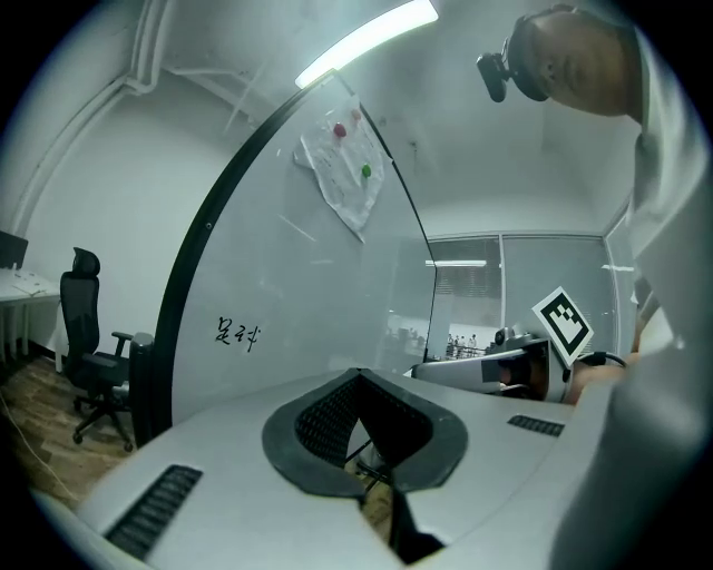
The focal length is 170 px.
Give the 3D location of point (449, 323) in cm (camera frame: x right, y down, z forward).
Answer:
(95.2, 38.3, 155.9)

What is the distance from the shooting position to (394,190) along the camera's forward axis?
47.3 centimetres

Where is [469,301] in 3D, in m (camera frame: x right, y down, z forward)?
(1.140, 0.154, 1.495)

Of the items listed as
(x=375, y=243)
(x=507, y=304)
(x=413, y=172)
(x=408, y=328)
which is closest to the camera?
(x=375, y=243)

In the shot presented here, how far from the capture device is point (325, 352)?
0.266m

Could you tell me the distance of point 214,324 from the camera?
0.437 ft

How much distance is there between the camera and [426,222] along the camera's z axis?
2034mm

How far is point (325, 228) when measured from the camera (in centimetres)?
25.2

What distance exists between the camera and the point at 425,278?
855 millimetres

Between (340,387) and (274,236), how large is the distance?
0.175 m

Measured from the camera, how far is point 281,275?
0.196 meters

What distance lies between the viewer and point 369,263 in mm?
364

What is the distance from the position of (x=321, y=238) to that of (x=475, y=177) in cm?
261.5

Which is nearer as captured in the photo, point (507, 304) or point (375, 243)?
point (375, 243)

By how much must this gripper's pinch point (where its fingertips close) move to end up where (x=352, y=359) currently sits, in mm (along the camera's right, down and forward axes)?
(-15, 100, 224)

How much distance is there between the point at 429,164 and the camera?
2.086 meters

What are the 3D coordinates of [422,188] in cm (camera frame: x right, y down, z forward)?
(99.5, -145.0, 219.8)

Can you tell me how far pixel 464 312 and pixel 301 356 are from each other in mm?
1732

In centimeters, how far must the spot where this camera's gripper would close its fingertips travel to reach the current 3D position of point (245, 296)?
14.1

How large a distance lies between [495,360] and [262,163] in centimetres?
31.1

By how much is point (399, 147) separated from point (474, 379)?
2832mm

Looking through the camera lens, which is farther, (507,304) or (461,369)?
(507,304)

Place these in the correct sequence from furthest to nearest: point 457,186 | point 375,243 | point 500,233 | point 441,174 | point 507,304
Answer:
point 441,174
point 457,186
point 500,233
point 507,304
point 375,243

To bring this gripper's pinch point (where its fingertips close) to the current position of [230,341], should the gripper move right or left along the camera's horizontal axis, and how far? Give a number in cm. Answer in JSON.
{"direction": "left", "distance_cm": 13.8}

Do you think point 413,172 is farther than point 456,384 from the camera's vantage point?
Yes

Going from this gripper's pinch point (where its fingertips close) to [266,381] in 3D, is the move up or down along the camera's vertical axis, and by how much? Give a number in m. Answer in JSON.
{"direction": "down", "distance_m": 0.066}

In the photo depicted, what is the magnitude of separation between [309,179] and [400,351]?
600 mm
